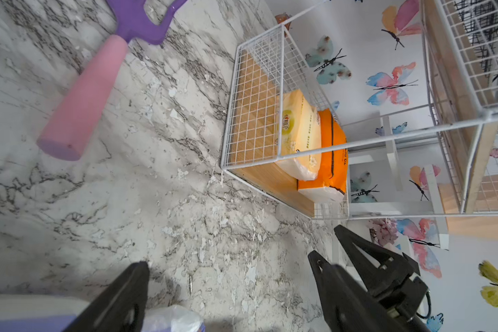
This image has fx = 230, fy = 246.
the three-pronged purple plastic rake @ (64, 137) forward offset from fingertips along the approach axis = 7.0 centimetres.
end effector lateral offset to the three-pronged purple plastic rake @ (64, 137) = Left by 10.7 centimetres.
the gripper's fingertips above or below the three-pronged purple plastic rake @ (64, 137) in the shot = Below.
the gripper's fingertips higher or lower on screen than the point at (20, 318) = Higher.
